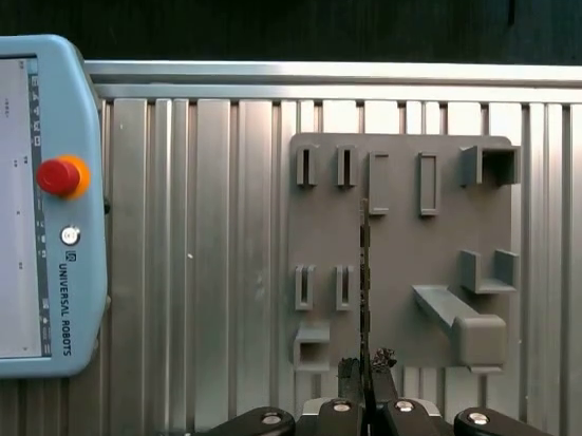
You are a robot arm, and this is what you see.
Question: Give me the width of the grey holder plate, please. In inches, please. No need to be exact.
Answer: approximately 8 inches

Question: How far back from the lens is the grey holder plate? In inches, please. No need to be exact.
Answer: approximately 15 inches

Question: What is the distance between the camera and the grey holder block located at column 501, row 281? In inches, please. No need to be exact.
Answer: approximately 15 inches

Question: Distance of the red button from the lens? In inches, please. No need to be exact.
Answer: approximately 13 inches

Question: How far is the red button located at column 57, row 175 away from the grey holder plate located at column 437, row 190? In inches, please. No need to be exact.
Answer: approximately 12 inches

